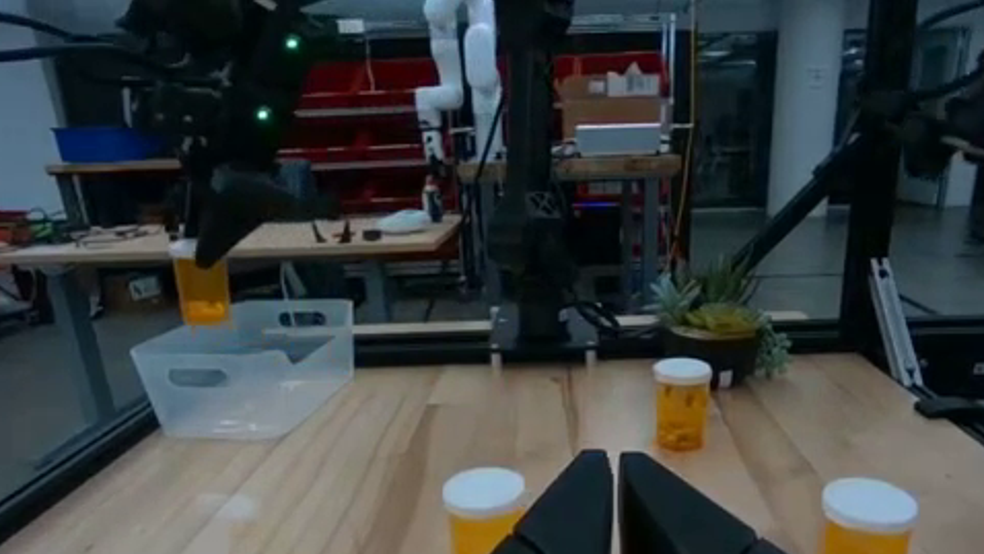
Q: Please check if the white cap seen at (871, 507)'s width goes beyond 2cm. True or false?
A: True
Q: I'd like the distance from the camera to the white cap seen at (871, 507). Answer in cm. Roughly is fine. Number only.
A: 34
